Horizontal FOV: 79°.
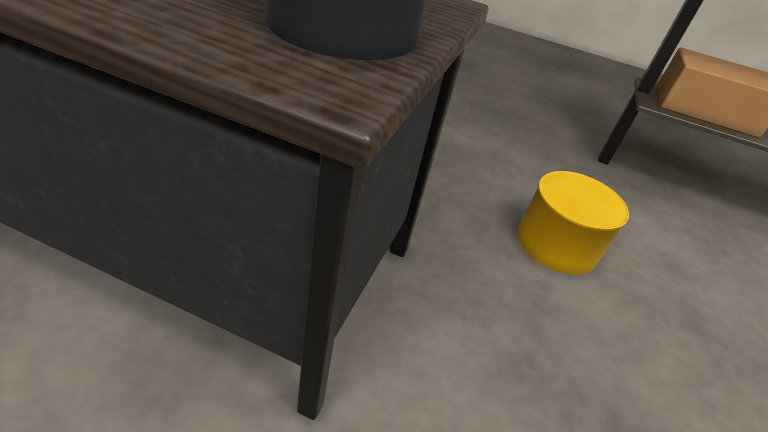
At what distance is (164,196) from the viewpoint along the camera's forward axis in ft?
2.763

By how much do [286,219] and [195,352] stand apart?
1.996 feet

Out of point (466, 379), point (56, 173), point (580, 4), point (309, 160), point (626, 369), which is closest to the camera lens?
point (309, 160)

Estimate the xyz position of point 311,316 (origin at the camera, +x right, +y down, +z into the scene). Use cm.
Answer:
(-13.0, 18.0, 83.8)

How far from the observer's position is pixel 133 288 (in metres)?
1.267

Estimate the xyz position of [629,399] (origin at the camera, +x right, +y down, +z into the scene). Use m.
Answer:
(0.665, 0.497, 1.265)

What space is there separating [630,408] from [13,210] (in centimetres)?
162.2

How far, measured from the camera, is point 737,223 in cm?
202.4

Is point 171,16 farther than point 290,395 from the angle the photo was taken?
No

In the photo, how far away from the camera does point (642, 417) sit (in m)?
1.230

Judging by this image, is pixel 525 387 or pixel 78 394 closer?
pixel 78 394

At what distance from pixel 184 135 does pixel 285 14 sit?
0.798 ft

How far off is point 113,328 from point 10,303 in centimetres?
26.9

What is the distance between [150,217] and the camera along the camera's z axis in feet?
2.944

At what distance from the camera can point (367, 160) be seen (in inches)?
22.49

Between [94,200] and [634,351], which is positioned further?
[634,351]

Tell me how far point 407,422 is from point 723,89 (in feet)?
5.564

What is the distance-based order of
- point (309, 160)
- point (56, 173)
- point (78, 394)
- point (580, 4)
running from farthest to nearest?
1. point (580, 4)
2. point (78, 394)
3. point (56, 173)
4. point (309, 160)

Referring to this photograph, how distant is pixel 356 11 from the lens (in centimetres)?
65.9

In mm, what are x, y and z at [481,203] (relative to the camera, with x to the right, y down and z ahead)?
(381, -49, 1822)

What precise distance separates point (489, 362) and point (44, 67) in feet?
3.877

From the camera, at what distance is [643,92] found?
198.3 cm

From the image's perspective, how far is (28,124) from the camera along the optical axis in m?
0.874
